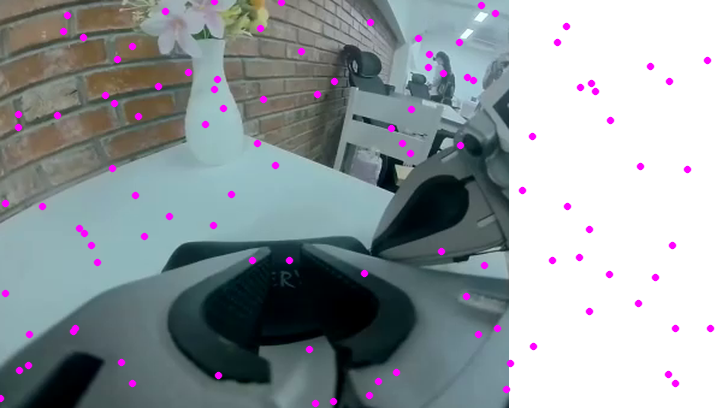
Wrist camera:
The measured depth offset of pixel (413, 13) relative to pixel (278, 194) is 619 mm.
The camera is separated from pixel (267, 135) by 586 mm.
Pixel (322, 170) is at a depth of 296 mm.
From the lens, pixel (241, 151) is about 333 mm away.
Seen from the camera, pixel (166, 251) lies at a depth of 194 mm.
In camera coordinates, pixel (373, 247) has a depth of 147 mm.
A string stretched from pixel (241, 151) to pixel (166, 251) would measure 217 mm.
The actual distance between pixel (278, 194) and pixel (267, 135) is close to 397 mm.
